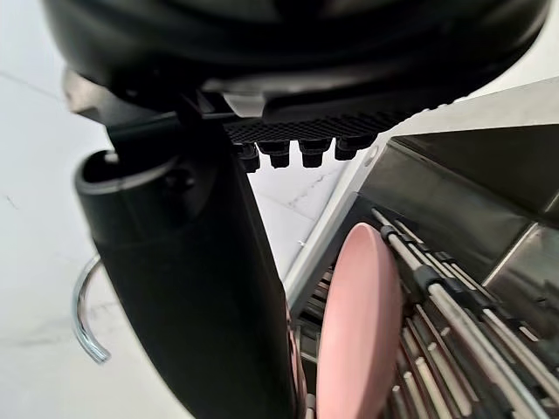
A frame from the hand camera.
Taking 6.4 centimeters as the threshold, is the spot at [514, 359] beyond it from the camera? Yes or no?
yes
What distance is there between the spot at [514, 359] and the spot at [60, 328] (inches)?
around 26.6 inches
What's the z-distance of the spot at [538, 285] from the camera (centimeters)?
around 27.8 centimeters
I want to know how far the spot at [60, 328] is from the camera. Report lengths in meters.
around 0.502 meters
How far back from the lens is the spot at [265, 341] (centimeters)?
around 6.8 centimeters
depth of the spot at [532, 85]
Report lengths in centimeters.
around 12.5 centimeters
